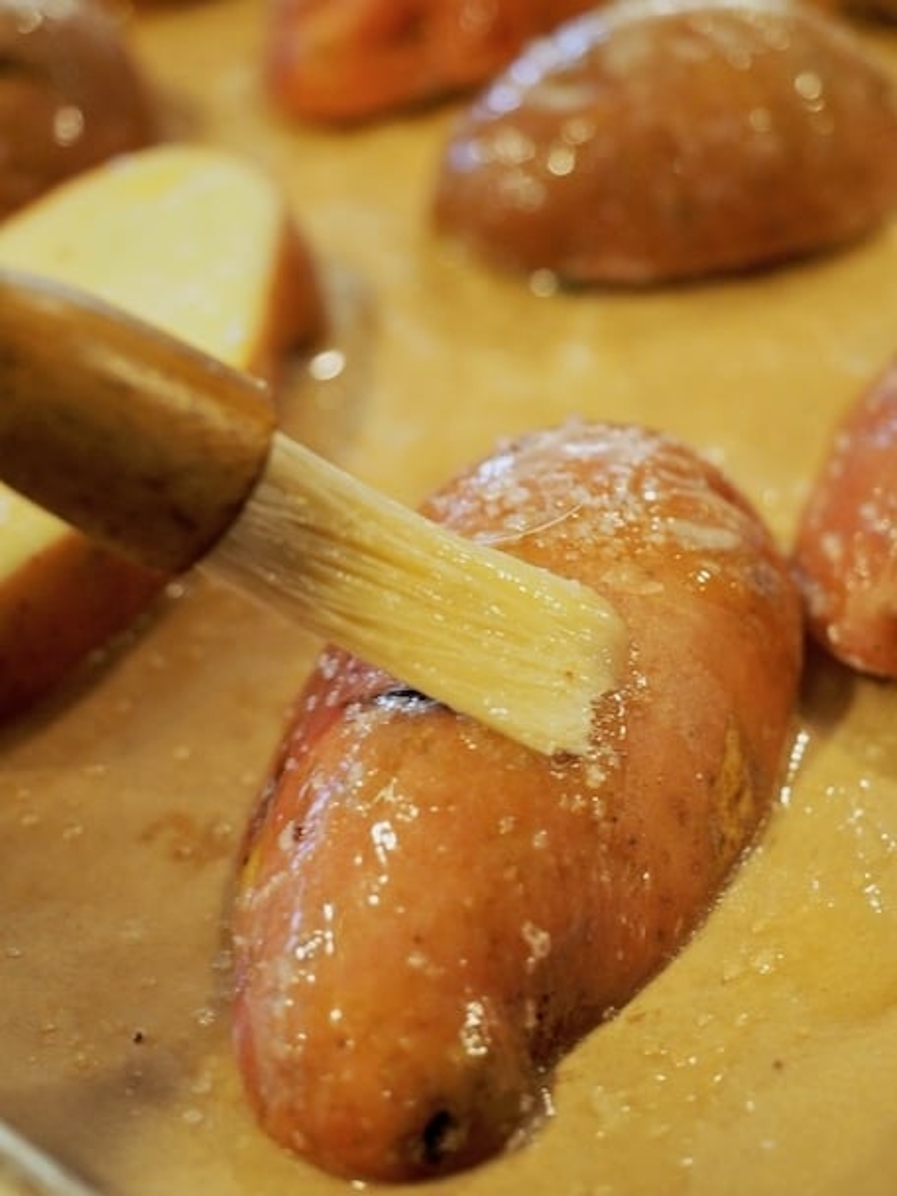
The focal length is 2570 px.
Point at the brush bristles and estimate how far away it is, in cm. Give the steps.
Position in the image: (423, 600)
Endpoints: (246, 506), (604, 691)
Apparent size = √((604 − 246)² + (691 − 506)²) = 403 px
Physical size ≈ 4.3 cm
Distance = focal length × physical size ÷ apparent size = 2570 × 4.3 ÷ 403 = 27.4 cm
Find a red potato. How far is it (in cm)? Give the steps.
Position in the image: (498, 837)
Endpoints: (303, 1155), (722, 482)
Apparent size = √((722 − 303)² + (1155 − 482)²) = 793 px
Physical size ≈ 8.5 cm
Distance = focal length × physical size ÷ apparent size = 2570 × 8.5 ÷ 793 = 27.5 cm
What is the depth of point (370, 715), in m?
0.283
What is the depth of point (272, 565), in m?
0.267
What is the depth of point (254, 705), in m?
0.331
